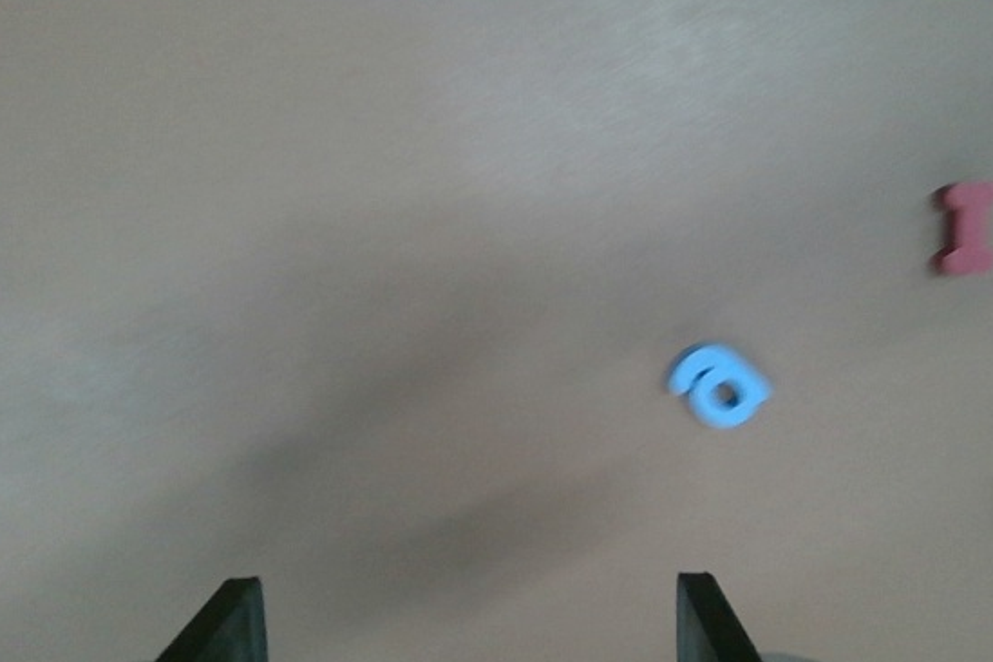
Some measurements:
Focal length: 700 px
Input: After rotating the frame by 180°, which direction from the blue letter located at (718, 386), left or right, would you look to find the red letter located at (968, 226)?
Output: left
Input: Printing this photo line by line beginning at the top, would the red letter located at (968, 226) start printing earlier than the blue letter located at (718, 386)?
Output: yes
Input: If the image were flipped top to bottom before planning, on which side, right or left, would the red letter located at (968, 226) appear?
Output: right
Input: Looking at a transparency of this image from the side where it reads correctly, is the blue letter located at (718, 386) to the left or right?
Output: right
